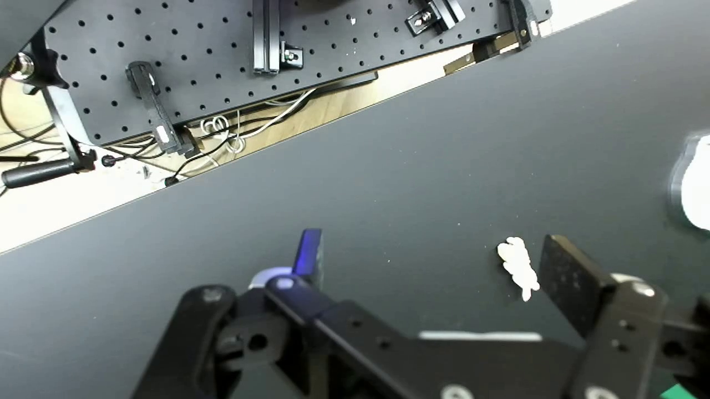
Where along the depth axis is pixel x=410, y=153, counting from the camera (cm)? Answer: 57.6 cm
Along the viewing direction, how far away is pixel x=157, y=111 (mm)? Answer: 454 mm
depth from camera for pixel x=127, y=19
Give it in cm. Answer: 45.1 cm
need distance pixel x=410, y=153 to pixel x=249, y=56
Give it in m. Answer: 0.247 m
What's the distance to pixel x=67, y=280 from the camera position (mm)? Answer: 480 mm
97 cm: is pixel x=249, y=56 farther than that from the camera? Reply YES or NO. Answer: NO
